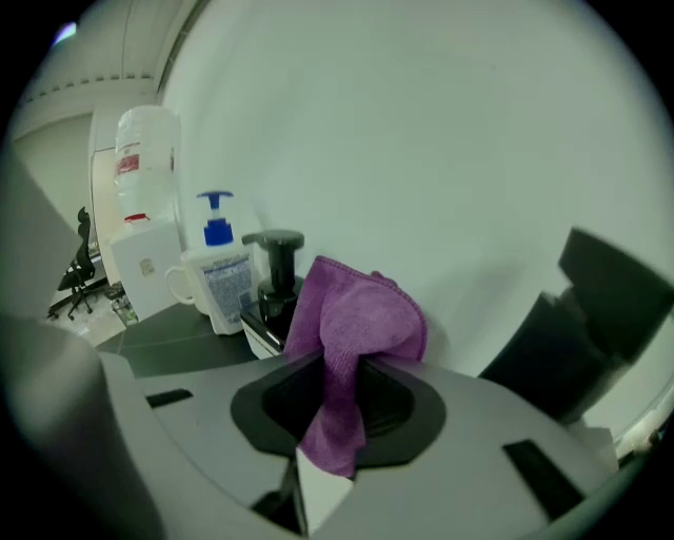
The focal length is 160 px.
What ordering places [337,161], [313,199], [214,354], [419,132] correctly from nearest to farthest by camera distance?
[419,132] → [337,161] → [313,199] → [214,354]

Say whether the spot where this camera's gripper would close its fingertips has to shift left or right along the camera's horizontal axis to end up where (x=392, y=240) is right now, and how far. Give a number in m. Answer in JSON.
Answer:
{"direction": "right", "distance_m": 0.045}

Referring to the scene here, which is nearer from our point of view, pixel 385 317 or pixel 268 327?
pixel 385 317

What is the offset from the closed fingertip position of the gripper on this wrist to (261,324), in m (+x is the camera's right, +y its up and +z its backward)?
(-0.058, 0.006, -0.017)

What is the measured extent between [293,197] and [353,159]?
67 millimetres

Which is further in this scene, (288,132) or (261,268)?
(261,268)

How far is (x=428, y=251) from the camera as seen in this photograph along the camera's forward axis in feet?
0.311

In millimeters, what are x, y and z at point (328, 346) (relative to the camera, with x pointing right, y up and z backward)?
(-6, -48, -92)

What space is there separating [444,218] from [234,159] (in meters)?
0.259

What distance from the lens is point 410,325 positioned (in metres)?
0.089

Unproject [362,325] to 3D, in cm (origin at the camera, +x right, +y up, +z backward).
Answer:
(1.5, -3.3, -8.9)

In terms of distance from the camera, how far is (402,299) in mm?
95

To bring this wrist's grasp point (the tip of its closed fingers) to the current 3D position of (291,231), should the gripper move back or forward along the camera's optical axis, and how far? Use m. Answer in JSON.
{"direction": "forward", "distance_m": 0.024}

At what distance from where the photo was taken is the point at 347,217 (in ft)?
0.390

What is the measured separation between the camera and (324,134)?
103mm

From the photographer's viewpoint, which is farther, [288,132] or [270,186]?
[270,186]

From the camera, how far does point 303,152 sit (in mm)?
118

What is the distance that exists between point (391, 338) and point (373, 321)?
0.014 m

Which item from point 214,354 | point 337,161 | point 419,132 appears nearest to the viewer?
point 419,132

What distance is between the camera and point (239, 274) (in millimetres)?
168

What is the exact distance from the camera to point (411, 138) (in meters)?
0.076

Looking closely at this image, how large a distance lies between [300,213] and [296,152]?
2.23 inches

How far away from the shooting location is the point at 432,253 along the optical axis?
94mm

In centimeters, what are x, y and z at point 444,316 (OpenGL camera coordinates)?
(7.8, -3.5, -10.0)

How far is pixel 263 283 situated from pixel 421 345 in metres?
0.134

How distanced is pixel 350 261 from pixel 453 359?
0.120m

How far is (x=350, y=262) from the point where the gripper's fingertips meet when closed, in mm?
65
